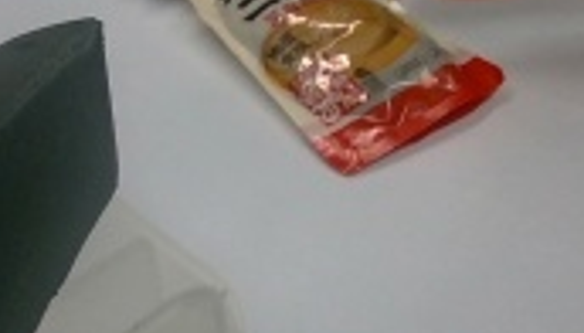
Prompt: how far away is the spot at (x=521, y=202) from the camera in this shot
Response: 27.5 centimetres

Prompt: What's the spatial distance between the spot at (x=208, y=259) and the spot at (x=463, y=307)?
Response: 8.6 centimetres

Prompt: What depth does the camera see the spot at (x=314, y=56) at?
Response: 31.7 centimetres

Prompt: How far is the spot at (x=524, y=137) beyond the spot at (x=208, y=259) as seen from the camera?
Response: 4.6 centimetres

